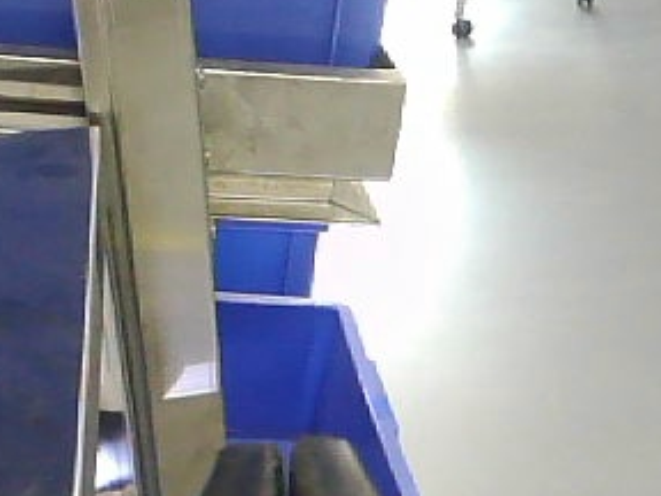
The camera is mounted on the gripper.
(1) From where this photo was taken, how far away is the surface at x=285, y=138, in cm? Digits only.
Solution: 69.3
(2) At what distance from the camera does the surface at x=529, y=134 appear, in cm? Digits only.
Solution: 259.4
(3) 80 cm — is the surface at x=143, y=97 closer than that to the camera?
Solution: Yep.
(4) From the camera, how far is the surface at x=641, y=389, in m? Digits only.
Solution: 1.703
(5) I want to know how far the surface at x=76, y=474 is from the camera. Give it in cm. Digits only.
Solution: 35.1
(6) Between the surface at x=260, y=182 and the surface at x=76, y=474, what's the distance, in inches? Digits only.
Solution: 15.1
